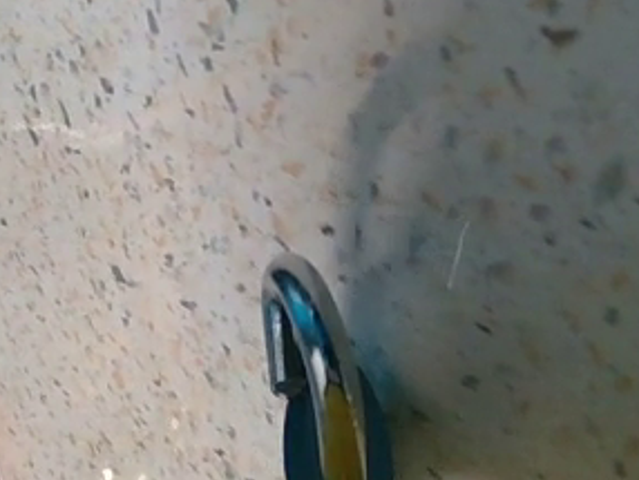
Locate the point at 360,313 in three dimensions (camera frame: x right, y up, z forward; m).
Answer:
(0.005, -0.009, 0.104)

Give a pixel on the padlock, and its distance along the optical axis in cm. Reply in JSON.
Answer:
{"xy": [327, 405], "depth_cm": 8.9}

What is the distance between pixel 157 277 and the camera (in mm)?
141

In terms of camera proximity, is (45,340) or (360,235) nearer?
(360,235)

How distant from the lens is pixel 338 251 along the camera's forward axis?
10.3 cm

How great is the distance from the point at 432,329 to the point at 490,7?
1.42 inches

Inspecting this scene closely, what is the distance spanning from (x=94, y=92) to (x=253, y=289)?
4.1 centimetres

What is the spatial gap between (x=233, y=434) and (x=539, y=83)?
8.6 centimetres

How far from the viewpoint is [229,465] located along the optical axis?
0.476ft

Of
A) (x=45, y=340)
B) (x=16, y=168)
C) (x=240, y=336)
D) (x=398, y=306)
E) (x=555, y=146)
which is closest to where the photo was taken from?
(x=555, y=146)

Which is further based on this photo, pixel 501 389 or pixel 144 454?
pixel 144 454

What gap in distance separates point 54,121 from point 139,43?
0.037 metres

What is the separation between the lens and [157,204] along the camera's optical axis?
0.132 m

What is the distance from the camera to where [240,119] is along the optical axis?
0.356 ft

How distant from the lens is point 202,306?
0.133m

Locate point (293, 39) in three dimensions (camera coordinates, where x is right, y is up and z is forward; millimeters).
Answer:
(-3, 22, 96)

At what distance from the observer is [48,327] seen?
18.8 centimetres

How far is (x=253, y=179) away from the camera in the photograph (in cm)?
11.1
